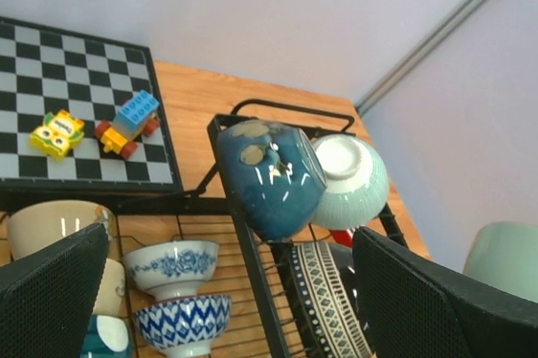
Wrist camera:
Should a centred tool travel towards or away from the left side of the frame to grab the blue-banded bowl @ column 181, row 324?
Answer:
towards
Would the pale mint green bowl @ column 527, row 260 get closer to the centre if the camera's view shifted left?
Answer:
no
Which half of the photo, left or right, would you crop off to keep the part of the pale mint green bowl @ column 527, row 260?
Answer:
left
